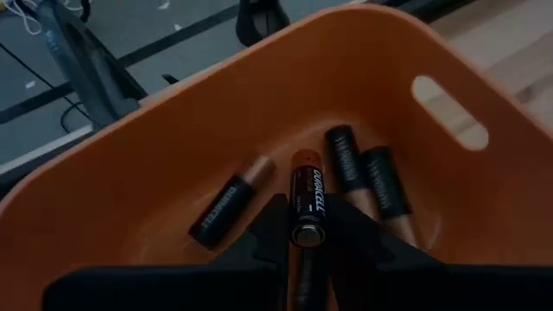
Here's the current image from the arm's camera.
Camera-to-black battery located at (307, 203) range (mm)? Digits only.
95
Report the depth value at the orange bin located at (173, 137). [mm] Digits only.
104
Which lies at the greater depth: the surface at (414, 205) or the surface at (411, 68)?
surface at (414, 205)
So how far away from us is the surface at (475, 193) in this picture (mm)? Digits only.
102
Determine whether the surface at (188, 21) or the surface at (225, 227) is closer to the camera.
surface at (225, 227)
